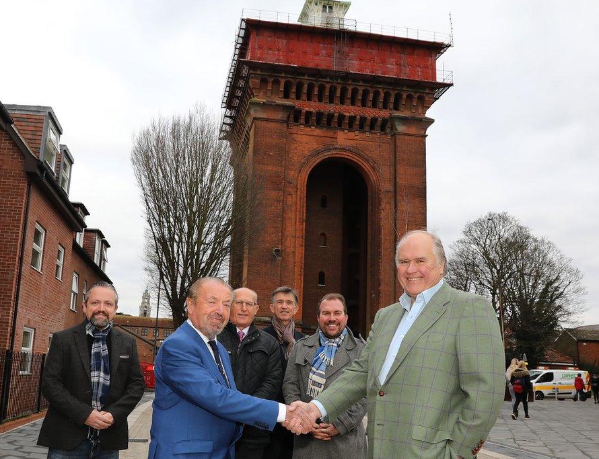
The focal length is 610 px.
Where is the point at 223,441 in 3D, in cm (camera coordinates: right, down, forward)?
(-45, 125, 361)

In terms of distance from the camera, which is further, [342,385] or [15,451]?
[15,451]

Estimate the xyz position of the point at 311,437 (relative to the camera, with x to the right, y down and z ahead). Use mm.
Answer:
(101, 1681, 4933)

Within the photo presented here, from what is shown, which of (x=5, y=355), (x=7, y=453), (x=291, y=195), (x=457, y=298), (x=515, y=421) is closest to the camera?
(x=457, y=298)

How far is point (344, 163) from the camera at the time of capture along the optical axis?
122 ft

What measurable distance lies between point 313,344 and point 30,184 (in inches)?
461

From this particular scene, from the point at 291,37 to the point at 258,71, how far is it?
3008 millimetres

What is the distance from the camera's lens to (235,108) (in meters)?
37.6

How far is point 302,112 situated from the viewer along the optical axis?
109 ft

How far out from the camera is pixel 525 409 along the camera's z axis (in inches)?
721

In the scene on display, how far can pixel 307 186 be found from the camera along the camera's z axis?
37.1 m

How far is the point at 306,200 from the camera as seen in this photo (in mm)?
36827

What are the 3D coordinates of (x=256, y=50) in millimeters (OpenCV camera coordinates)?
(-2321, -9580, 32916)

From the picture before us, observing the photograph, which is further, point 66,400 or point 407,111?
point 407,111

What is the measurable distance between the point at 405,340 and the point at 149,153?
22.8 meters

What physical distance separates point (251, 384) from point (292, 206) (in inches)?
1069

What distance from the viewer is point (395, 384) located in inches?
129

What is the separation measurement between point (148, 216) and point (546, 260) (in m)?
32.4

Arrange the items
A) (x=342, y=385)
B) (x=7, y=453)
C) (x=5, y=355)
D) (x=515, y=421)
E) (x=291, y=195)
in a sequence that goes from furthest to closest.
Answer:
1. (x=291, y=195)
2. (x=515, y=421)
3. (x=5, y=355)
4. (x=7, y=453)
5. (x=342, y=385)

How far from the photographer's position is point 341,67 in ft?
111

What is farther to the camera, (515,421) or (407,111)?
(407,111)

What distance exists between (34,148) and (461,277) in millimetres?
36464

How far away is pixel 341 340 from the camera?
531cm
